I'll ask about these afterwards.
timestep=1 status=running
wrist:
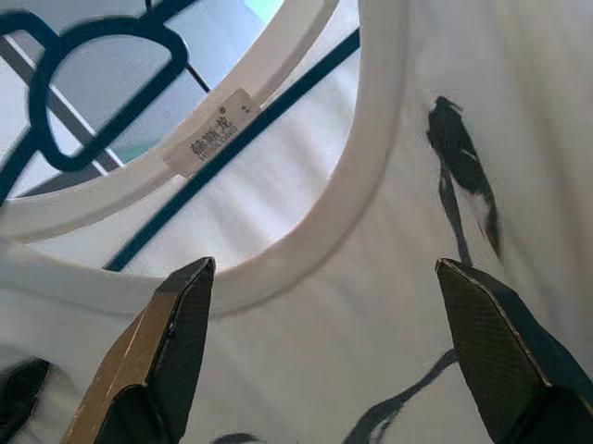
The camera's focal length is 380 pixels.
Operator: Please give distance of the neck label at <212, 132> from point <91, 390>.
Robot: About 19.7 centimetres.
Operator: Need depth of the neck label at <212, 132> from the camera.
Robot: Roughly 24.3 centimetres.
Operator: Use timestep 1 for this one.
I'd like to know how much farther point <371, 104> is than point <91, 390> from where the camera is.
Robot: By about 14.3 centimetres.
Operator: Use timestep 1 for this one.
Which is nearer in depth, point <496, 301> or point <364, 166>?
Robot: Point <496, 301> is closest.
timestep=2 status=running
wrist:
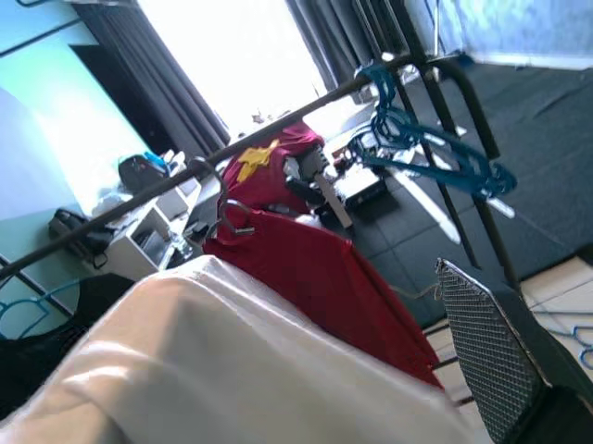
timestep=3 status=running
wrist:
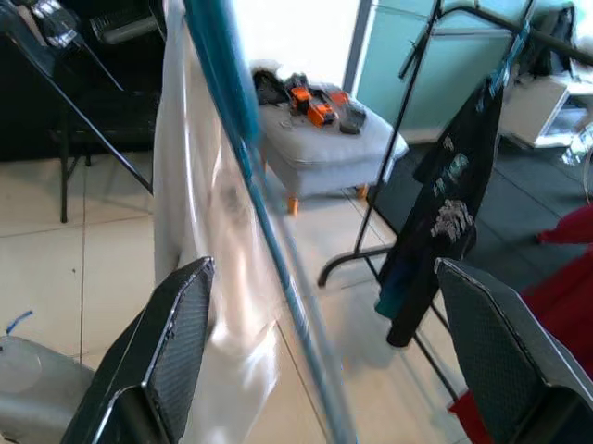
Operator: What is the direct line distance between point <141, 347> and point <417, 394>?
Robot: The distance is about 113.1 centimetres.
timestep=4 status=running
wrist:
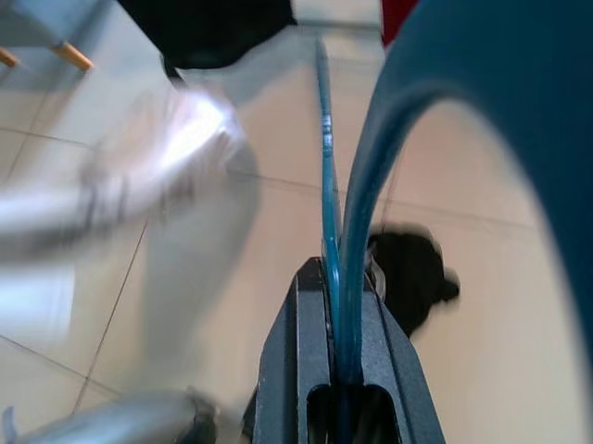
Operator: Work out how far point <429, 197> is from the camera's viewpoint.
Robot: It's roughly 75.6 centimetres from the lens.
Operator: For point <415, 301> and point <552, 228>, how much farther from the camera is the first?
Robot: About 61.8 centimetres.
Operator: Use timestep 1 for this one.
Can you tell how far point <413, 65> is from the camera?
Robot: Approximately 20.2 centimetres.
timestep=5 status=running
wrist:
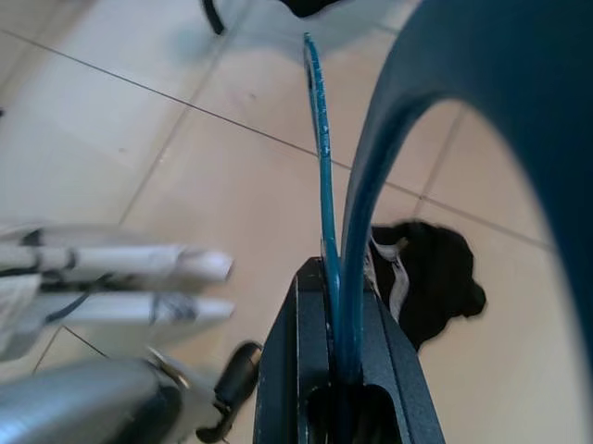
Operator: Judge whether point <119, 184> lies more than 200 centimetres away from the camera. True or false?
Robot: false
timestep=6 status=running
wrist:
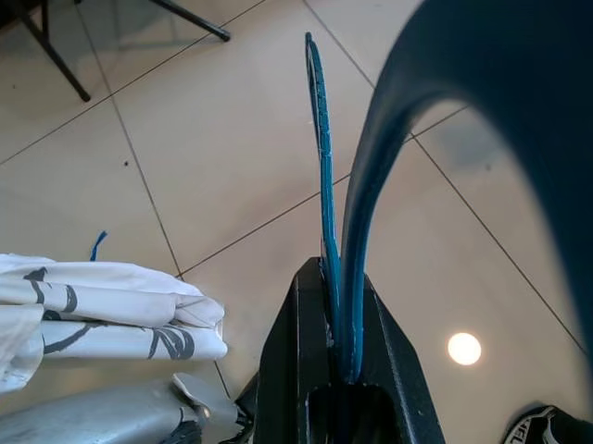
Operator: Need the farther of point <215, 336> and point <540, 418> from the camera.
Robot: point <215, 336>
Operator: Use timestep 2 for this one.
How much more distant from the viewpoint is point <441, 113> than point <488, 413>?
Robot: 42.9 centimetres behind.
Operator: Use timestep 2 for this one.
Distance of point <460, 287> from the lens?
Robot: Roughly 9.6 centimetres from the viewpoint.
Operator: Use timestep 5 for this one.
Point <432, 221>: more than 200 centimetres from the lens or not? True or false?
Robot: false
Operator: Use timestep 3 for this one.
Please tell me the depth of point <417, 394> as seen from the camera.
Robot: Point <417, 394> sits about 103.3 centimetres away.
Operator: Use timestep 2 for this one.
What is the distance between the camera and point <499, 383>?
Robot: About 7.8 centimetres from the camera.
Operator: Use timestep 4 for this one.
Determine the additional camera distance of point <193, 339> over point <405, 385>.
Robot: Around 77.2 centimetres deeper.
